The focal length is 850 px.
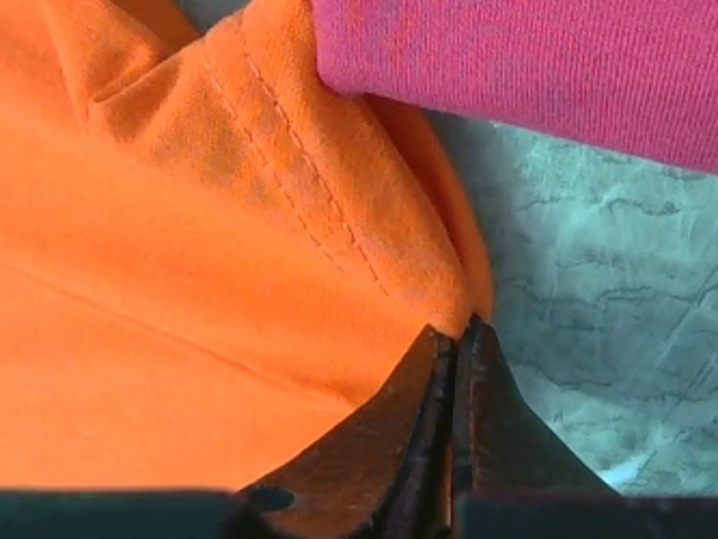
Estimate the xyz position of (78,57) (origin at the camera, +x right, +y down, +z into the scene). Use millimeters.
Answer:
(-42, -32, 133)

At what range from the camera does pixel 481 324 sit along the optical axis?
0.457 feet

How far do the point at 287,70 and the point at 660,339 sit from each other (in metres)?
0.074

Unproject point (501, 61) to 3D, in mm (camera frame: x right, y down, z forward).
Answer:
(17, -25, 101)

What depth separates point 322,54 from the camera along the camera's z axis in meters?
0.116

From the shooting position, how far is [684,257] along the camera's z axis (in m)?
0.128

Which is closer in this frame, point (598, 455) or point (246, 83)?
point (246, 83)

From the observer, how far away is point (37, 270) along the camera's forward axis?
7.51 inches

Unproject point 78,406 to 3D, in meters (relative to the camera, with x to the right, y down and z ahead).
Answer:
(-0.065, 0.032, 0.214)

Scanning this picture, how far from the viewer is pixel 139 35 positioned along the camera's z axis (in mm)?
134

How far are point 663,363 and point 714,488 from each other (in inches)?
1.05

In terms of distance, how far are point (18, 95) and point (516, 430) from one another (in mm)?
119

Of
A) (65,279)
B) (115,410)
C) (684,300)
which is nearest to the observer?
(684,300)

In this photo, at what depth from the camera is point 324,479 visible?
82mm

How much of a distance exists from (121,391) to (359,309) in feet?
0.241

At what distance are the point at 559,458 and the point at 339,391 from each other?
3.41 inches

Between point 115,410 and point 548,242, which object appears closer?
point 548,242

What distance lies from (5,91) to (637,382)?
0.418 feet

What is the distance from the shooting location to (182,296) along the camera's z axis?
0.574 feet

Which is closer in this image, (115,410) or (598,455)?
(598,455)

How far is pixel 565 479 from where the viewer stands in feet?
0.259

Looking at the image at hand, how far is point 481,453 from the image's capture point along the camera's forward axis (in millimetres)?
88

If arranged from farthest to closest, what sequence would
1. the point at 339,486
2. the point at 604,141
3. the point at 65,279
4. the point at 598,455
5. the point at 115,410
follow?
the point at 115,410 → the point at 65,279 → the point at 598,455 → the point at 604,141 → the point at 339,486
